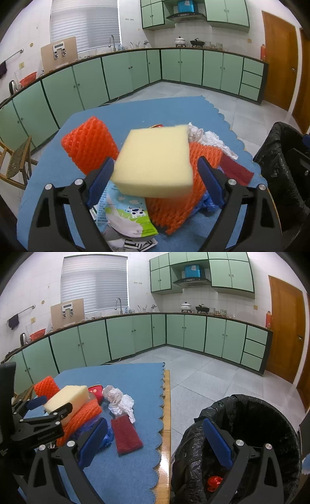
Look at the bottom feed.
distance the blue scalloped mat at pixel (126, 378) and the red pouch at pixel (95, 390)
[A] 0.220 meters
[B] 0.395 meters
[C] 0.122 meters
[C] 0.122 meters
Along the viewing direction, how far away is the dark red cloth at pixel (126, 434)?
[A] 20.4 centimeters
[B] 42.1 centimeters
[A] 20.4 centimeters
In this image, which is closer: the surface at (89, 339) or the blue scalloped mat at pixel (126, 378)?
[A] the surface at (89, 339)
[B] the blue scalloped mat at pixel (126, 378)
[B] the blue scalloped mat at pixel (126, 378)
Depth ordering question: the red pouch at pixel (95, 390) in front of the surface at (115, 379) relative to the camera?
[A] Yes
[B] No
[A] Yes
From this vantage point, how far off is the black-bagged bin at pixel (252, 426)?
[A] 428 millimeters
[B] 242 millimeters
[B] 242 millimeters
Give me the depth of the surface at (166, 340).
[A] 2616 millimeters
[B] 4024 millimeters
[A] 2616 millimeters
